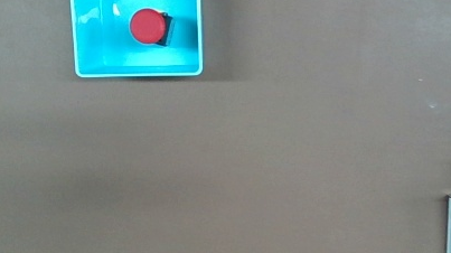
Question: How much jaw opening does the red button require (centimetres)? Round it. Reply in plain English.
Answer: Side to side, the width of the red button is about 4 cm.

